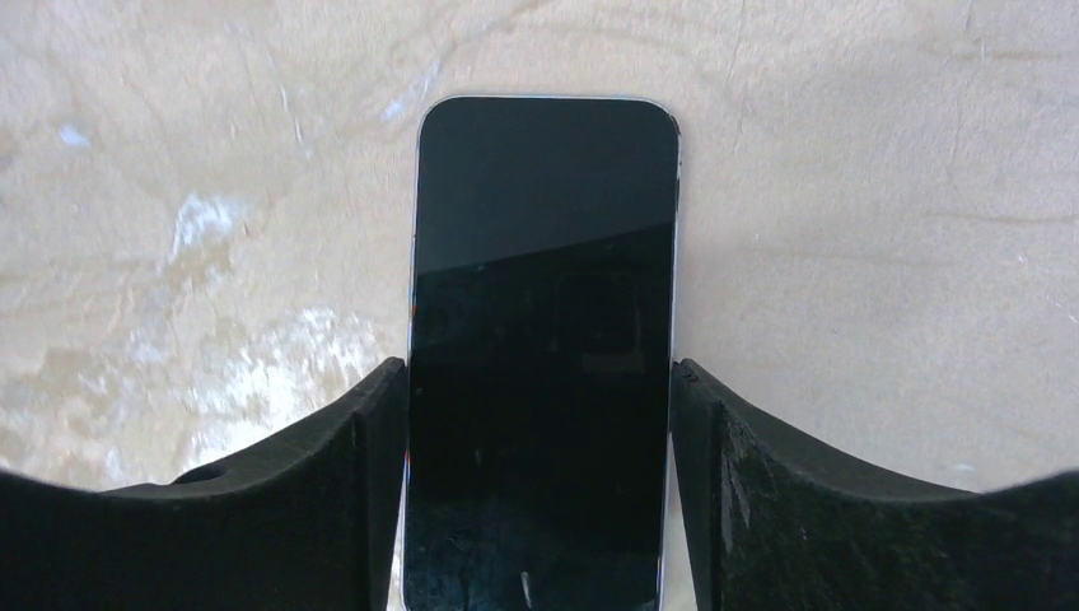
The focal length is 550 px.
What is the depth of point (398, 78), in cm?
15.5
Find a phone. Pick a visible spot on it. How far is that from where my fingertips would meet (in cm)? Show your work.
Where the fingertips would meet: at (543, 371), depth ≈ 15.0 cm
Phone: at (541, 293), depth ≈ 15.1 cm
Ahead = object depth - fingertip depth = 15.1 - 15.0 = 0.1 cm
Right of the fingertips ≈ -0.1 cm
Down from the fingertips ≈ -2.1 cm
Total distance = √(ahead² + right² + down²) = √(0.1² + (-0.1)² + (-2.1)²) = 2.1 cm
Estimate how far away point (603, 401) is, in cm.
15.1
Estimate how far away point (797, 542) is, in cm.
7.0
